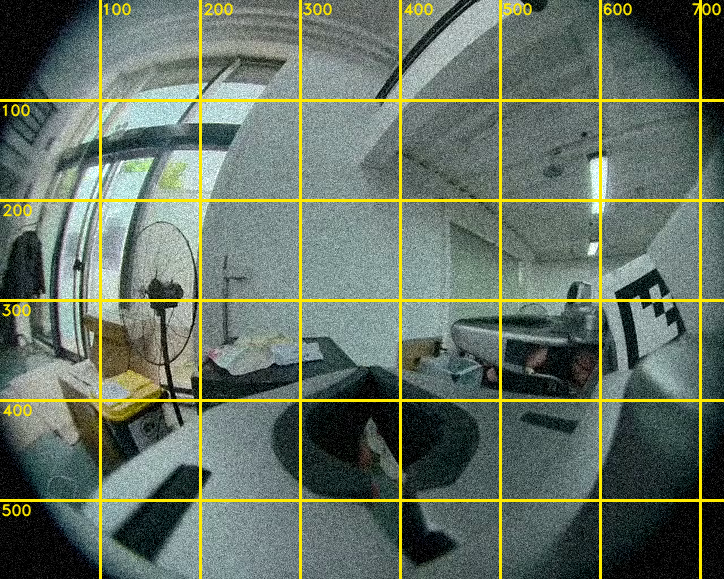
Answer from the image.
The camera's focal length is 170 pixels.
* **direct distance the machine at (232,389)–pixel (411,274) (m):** 1.6
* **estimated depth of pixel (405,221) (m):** 1.6
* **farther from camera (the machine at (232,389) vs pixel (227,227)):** pixel (227,227)
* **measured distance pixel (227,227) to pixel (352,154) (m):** 1.2
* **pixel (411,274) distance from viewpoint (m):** 1.7
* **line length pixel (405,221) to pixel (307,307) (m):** 1.2
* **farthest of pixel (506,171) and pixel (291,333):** pixel (506,171)
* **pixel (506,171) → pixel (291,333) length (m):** 2.8
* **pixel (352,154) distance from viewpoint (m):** 1.4
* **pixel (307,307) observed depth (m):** 1.2
